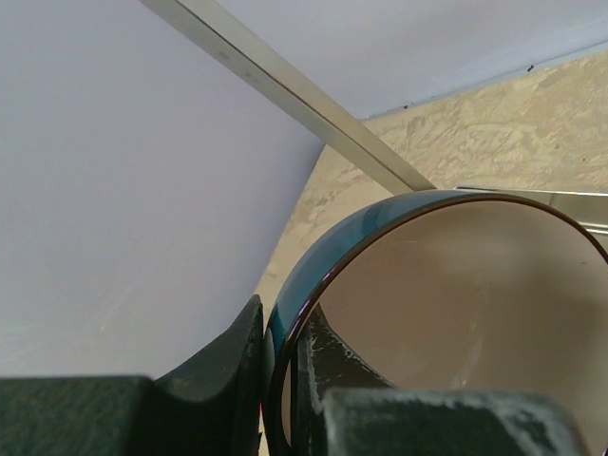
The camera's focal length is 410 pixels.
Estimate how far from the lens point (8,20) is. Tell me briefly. 38.5 centimeters.
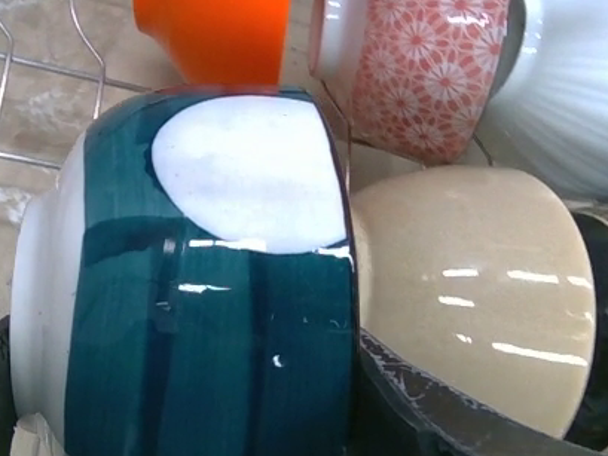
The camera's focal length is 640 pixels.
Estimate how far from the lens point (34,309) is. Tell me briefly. 10.9 centimeters.
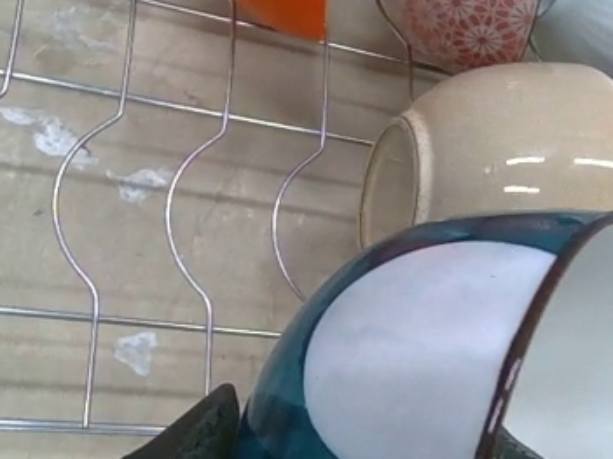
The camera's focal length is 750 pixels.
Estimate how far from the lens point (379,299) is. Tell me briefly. 12.3 centimeters.
